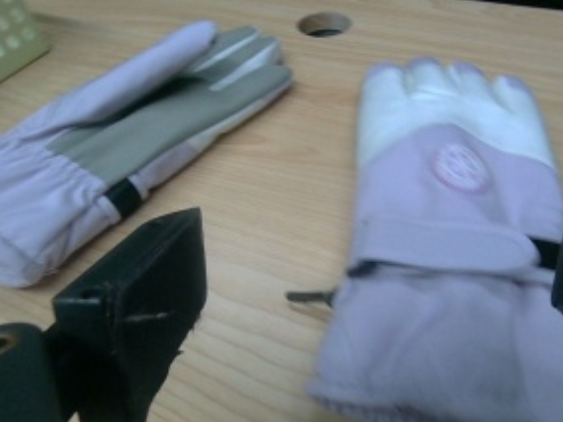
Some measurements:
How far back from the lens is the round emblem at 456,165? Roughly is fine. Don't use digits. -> two hundred millimetres
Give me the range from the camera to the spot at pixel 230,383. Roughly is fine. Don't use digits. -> one hundred eighty-eight millimetres
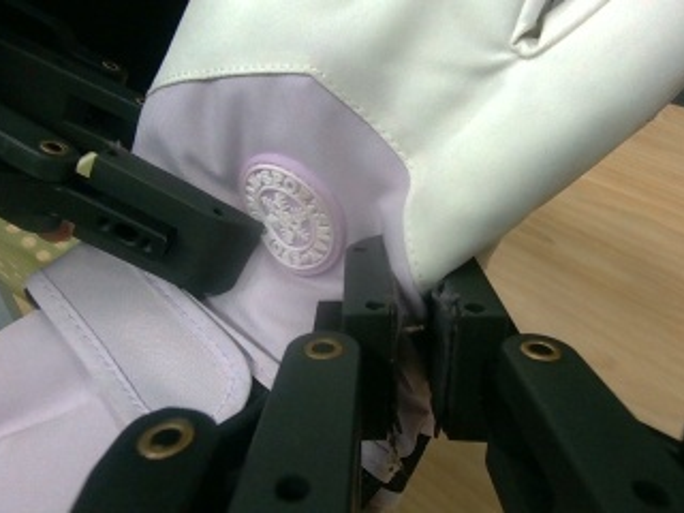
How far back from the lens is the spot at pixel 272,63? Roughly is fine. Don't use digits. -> eighty-eight millimetres
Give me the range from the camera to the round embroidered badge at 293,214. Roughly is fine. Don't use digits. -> one hundred four millimetres
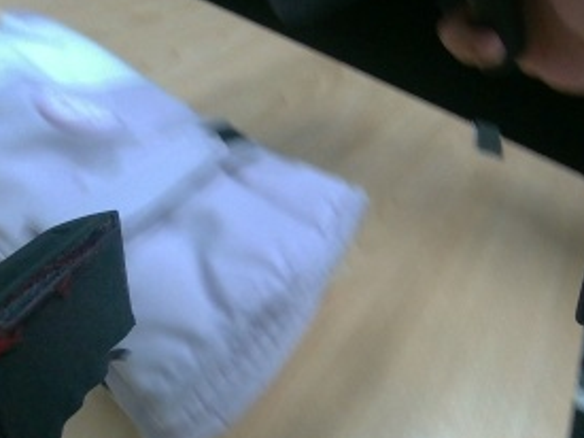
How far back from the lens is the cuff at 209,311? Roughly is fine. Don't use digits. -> one hundred fifty-eight millimetres
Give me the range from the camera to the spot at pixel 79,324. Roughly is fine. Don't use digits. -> seventy-two millimetres
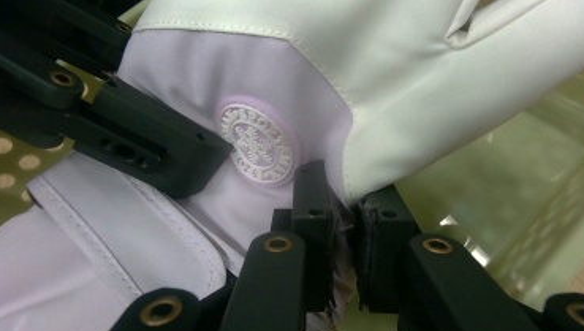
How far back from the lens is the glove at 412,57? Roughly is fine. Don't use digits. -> seventy-eight millimetres
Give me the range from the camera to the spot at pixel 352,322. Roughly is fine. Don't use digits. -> one hundred fifty-three millimetres
